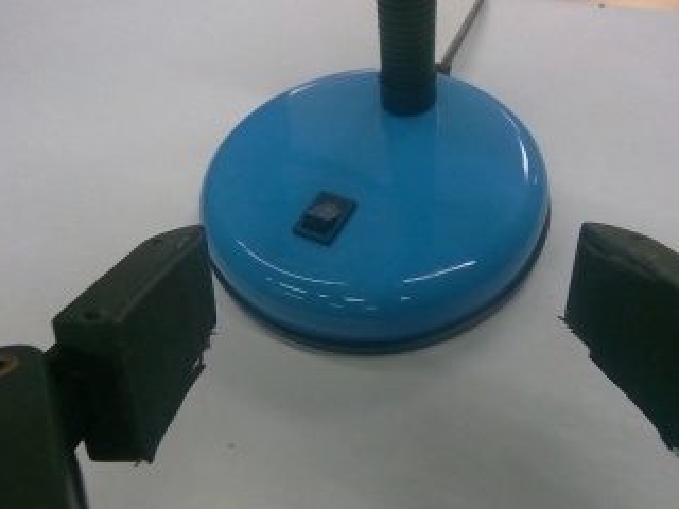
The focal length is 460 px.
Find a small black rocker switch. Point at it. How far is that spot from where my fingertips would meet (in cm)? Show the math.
Where the fingertips would meet: at (394, 281), depth ≈ 11.2 cm
Small black rocker switch: at (323, 217), depth ≈ 16.2 cm
Forward = object depth − fingertip depth = 16.2 − 11.2 = 5.0 cm
Right of the fingertips ≈ -2.1 cm
Down from the fingertips ≈ -1.9 cm
Distance = √(forward² + right² + down²) = √(5.0² + (-2.1)² + (-1.9)²) = 5.7 cm
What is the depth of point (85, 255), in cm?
19.8
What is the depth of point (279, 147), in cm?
19.0
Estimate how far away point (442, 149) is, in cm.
18.1
